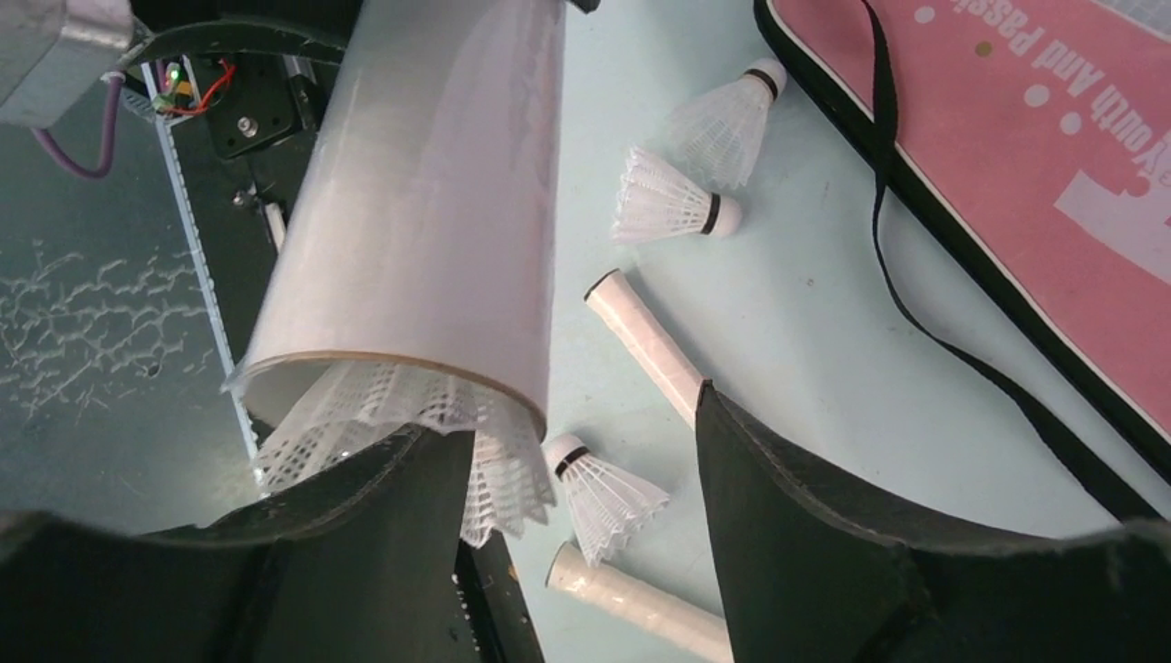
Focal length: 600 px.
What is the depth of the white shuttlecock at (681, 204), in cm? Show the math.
Physical size ~ 7.8 cm
Edges: (620, 193), (741, 216)
Apparent size = sqrt((741 - 620)**2 + (216 - 193)**2) = 123 px
Distance = focal length * physical size / apparent size = 600 * 7.8 / 123 = 38.0 cm
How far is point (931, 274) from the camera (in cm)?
36.5
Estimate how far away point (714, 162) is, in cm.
39.1
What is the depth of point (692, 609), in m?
0.368
